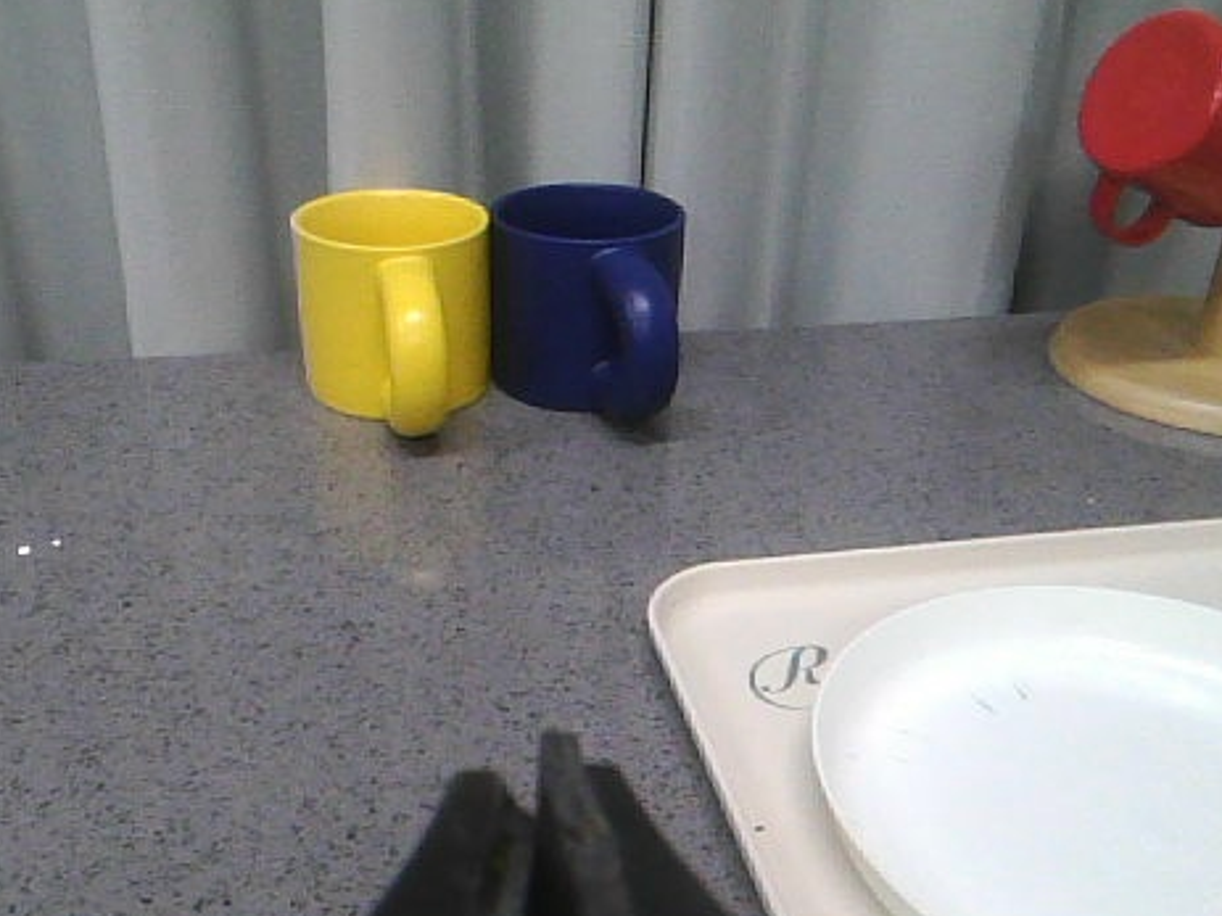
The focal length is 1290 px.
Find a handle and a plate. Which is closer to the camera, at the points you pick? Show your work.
Handle: at (413, 312), depth ≈ 52.4 cm
Plate: at (1099, 790), depth ≈ 37.1 cm
Comparison: 37.1 < 52.4
Closer to the camera: plate
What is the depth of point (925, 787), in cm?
37.1
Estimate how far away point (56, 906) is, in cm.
33.6
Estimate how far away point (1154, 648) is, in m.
0.42
